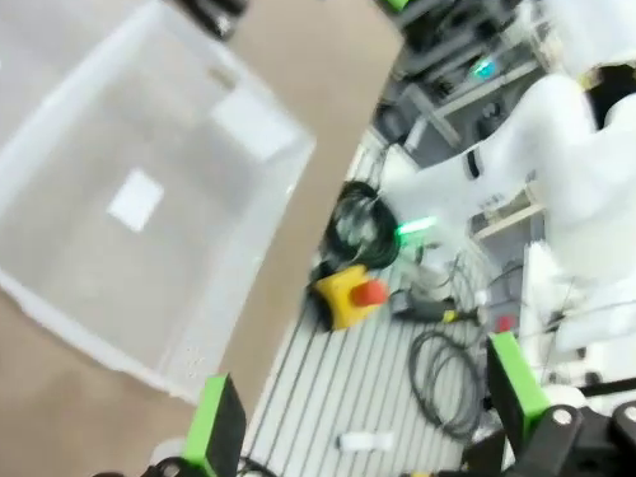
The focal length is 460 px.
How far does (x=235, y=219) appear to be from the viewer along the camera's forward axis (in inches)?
18.45

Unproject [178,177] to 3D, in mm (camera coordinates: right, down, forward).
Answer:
(-137, -59, 437)

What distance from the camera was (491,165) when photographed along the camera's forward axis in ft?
2.275

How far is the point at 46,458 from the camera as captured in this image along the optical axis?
284 millimetres

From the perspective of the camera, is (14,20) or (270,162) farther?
(270,162)

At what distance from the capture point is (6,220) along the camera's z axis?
12.36 inches

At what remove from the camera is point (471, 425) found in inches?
33.56

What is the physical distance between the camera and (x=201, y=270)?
0.428m

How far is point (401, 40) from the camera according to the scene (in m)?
0.824

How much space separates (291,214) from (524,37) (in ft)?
7.491

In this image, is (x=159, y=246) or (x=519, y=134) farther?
(x=519, y=134)

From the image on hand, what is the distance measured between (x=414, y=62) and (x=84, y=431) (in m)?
2.616

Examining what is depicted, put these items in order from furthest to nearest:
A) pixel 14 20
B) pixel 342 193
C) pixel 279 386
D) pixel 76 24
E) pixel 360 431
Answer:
pixel 342 193, pixel 360 431, pixel 279 386, pixel 76 24, pixel 14 20

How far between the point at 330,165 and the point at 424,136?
206.7 cm

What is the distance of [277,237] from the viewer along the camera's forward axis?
1.659 feet

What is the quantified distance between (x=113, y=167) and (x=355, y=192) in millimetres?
458

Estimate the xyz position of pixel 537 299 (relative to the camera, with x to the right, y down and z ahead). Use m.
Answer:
(0.507, 0.144, 0.984)

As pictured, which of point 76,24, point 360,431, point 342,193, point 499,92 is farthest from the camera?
point 499,92

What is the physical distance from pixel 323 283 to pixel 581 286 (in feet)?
2.454

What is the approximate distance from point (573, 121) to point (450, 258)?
38.3cm

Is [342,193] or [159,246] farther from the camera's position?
[342,193]

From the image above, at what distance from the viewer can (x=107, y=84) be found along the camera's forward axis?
400mm

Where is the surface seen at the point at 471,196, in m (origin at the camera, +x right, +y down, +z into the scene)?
(0.250, -0.069, 0.727)
